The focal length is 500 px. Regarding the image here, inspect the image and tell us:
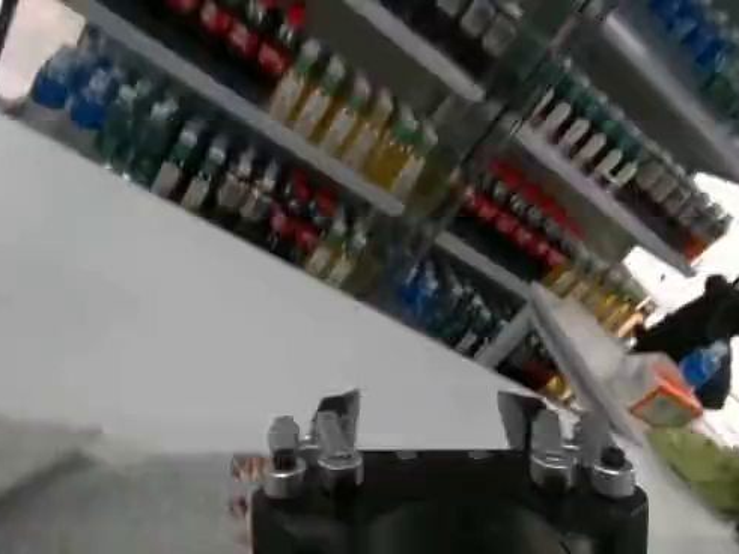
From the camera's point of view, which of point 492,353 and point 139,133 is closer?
point 139,133

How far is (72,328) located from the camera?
1.088 ft

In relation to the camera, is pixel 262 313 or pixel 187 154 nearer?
pixel 262 313

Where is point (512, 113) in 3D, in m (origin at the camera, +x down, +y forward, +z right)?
(-0.380, 1.139, 0.334)

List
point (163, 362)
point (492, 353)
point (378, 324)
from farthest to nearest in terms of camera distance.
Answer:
point (492, 353), point (378, 324), point (163, 362)

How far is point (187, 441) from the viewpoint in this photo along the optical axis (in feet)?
1.03

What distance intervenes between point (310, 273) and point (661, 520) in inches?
39.98

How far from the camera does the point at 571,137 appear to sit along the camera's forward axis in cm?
135.0

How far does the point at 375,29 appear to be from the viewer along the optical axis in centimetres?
144.9

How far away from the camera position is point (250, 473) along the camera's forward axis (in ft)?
1.06

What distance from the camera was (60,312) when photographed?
337mm

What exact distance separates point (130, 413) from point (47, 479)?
60mm

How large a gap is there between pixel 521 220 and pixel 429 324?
420mm

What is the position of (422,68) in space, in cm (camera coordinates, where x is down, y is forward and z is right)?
(-63.9, 152.0, 16.4)

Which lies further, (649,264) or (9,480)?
(649,264)

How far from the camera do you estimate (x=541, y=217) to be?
4.745ft

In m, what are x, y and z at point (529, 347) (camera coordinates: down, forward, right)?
(0.237, 1.644, 0.541)

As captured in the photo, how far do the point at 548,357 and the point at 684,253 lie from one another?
57.1 centimetres

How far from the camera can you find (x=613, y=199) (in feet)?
4.67

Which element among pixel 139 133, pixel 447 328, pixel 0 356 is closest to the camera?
pixel 0 356

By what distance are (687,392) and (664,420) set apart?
79 millimetres

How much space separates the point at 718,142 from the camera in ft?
4.56

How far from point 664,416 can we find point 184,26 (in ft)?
4.35
